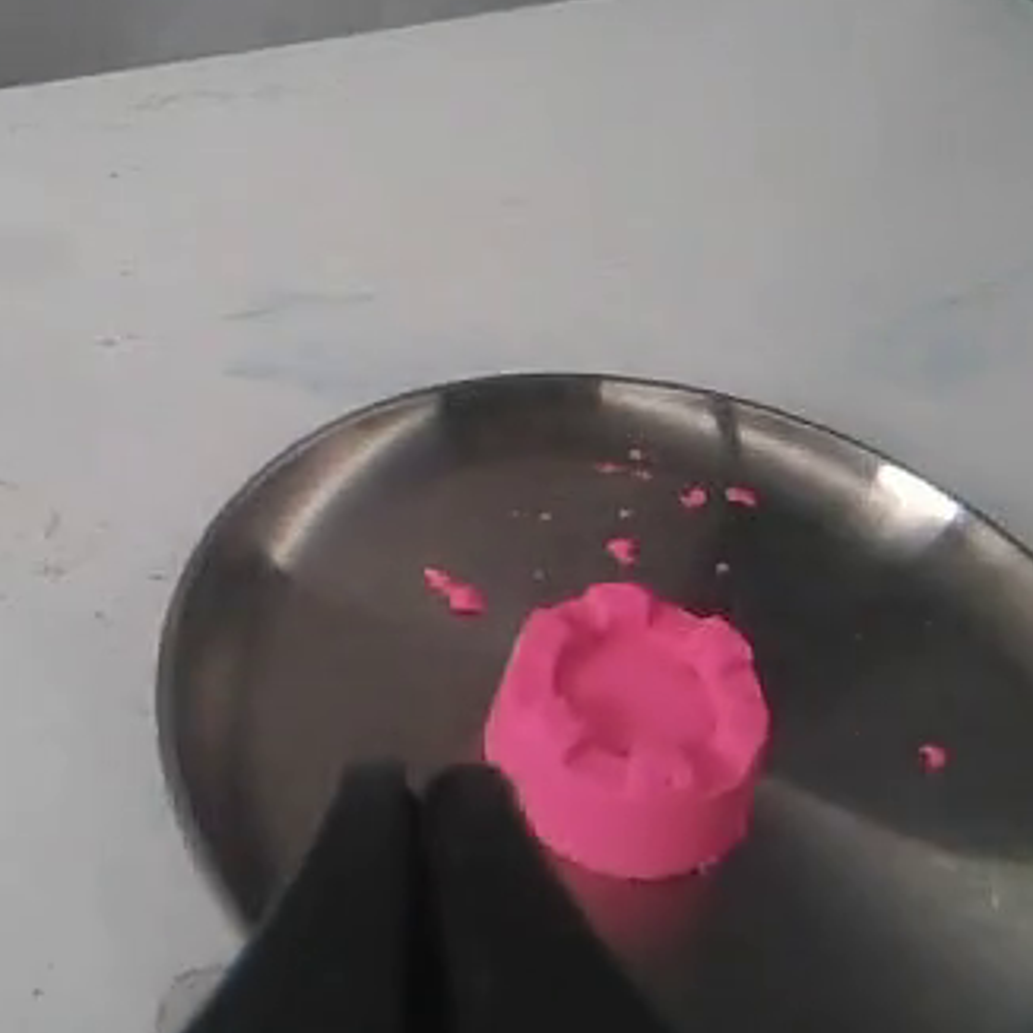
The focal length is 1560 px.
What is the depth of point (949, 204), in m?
0.642
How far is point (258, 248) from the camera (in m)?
0.549
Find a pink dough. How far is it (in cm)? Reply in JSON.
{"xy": [628, 724], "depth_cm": 35.8}
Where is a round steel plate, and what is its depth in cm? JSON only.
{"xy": [945, 968], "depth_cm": 35.3}
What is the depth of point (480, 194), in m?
0.600
